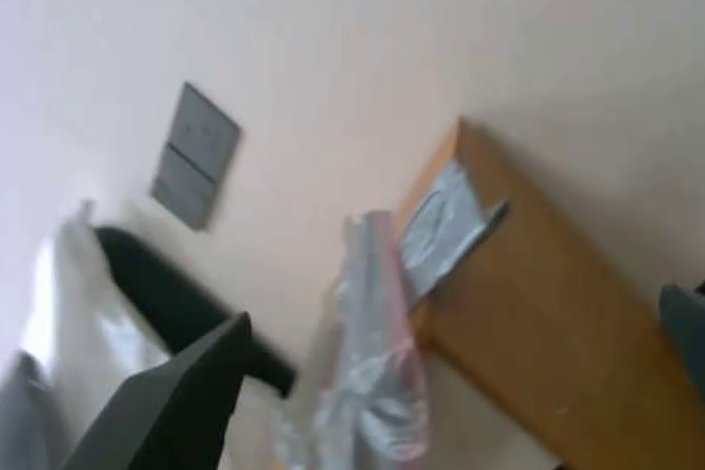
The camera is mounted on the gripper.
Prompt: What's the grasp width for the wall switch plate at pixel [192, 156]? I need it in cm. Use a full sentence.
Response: From the image, the width of the wall switch plate at pixel [192, 156] is estimated at 10.4 centimeters.

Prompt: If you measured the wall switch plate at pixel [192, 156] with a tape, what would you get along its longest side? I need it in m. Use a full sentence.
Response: The physical length of the wall switch plate at pixel [192, 156] comes to roughly 0.171 meters.

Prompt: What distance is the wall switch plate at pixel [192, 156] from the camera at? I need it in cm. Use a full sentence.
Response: From the lens, the wall switch plate at pixel [192, 156] is about 75.5 centimeters away.

